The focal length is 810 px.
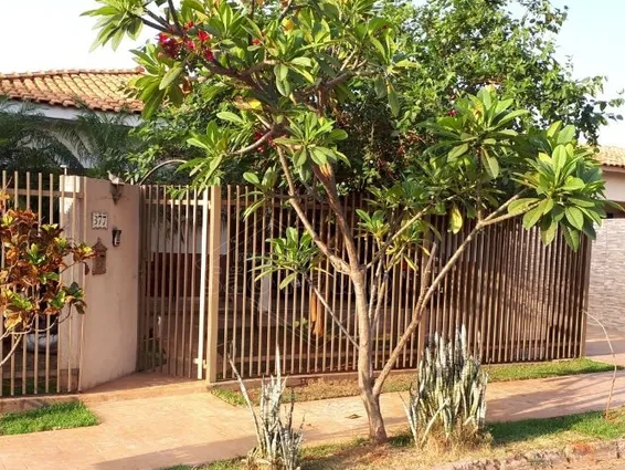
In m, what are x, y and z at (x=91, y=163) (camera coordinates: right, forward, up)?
(-3.46, 12.65, 1.12)

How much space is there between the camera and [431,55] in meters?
9.68

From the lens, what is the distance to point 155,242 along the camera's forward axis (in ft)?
30.7

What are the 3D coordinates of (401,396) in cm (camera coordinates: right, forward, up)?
(93, 844, -169)

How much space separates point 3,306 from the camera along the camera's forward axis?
16.3ft

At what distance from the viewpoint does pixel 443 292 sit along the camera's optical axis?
1085 cm

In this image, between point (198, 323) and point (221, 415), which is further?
point (198, 323)

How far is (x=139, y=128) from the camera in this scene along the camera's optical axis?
1010cm

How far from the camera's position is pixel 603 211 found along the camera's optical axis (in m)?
6.25

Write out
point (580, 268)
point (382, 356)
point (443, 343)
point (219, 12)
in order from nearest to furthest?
point (219, 12), point (443, 343), point (382, 356), point (580, 268)

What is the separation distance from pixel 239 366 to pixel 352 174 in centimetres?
268

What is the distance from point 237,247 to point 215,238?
374mm

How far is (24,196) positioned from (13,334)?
2934mm

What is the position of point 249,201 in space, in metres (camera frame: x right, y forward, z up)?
(-0.72, 9.23, 0.38)

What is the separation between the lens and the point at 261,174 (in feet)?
30.1

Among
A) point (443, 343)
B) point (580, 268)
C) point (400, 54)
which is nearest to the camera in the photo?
point (443, 343)

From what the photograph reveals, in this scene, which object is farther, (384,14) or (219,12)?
(384,14)

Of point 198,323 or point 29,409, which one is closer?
point 29,409

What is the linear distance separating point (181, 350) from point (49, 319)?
6.46ft

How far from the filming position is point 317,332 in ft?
32.2

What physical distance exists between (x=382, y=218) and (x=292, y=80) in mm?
2046

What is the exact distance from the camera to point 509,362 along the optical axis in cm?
1144

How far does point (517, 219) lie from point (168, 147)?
4792 mm
